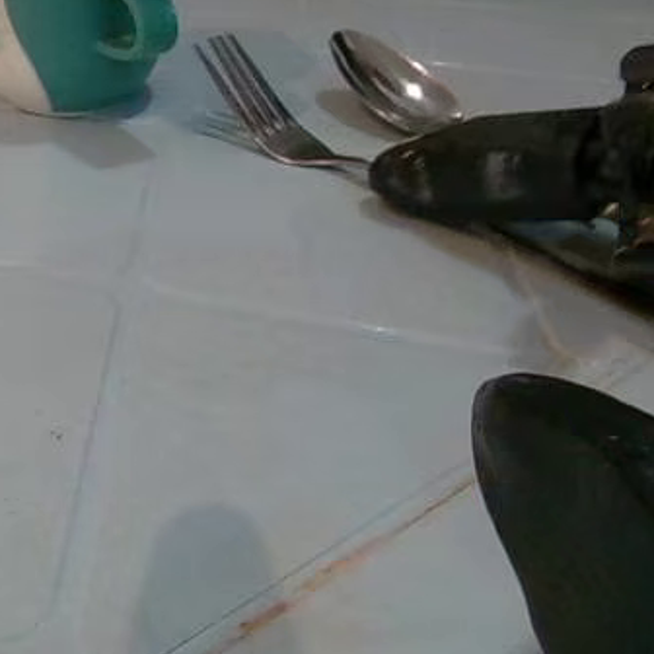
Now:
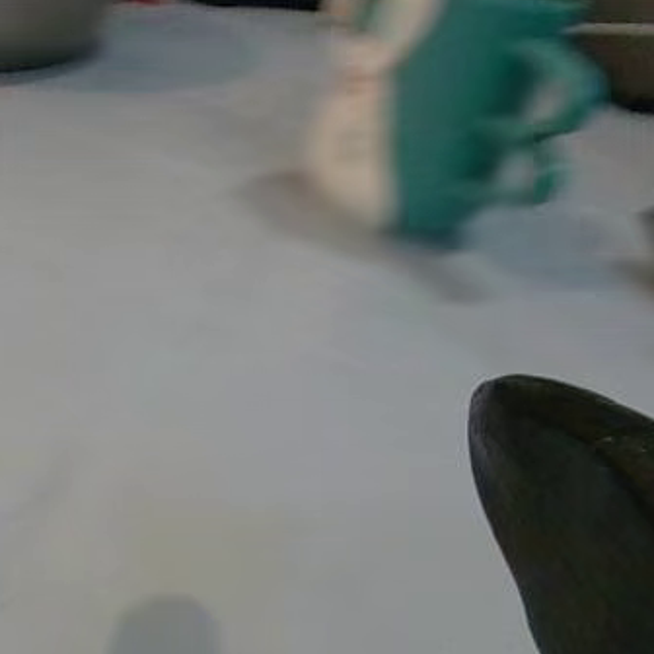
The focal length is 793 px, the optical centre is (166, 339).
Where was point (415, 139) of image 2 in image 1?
[35, 9]
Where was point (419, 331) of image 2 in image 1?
[68, 199]
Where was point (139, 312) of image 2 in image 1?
out of view
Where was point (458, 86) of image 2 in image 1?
out of view
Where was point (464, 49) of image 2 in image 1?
out of view
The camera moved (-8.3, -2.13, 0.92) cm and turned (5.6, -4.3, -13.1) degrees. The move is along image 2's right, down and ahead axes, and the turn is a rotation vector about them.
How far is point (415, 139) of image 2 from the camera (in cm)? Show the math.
Match in image 1: (35, 9)
Lens distortion: small
With the camera's turn undone = (35, 9) rotated by (-5.6, 4.3, 13.1) degrees = (165, 84)
Shift in x = 165 - 415 = -250 px
Pixels from centre = 165 - 166 = -1 px
Depth = (focal length * move right - pixels from centre * move ahead) / shift = (793 * (-8.3) - (-1) * 0.92) / (-250) = (-6581.9 - (-0.92)) / (-250) = -6580.98 / (-250) = 26.3 cm
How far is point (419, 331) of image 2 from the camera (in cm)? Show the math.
Match in image 1: (68, 199)
Lens distortion: small
With the camera's turn undone = (68, 199) rotated by (-5.6, 4.3, 13.1) degrees = (153, 266)
Shift in x = 153 - 419 = -266 px
Pixels from centre = 153 - 166 = -13 px
Depth = (focal length * move right - pixels from centre * move ahead) / shift = (793 * (-8.3) - (-13) * 0.92) / (-266) = (-6581.9 - (-11.96)) / (-266) = -6569.94 / (-266) = 24.7 cm
